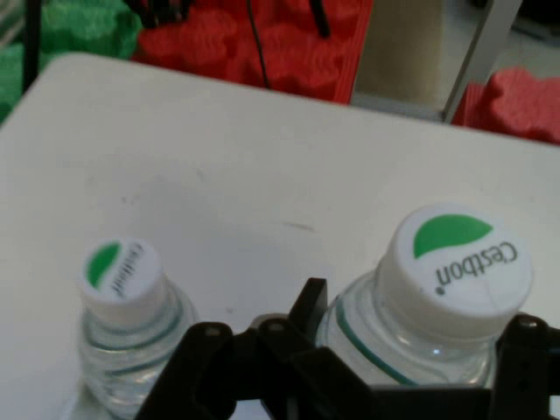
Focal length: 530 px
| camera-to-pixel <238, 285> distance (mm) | 418 |
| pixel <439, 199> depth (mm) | 486 |
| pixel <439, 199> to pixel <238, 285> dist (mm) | 203 |
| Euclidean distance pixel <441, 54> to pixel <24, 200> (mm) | 1335 |
